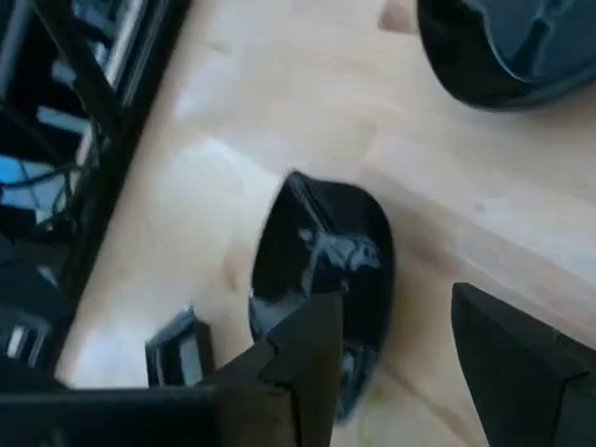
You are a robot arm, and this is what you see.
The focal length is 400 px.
gap fingertips the wavy plate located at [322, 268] (cm) = 5.4
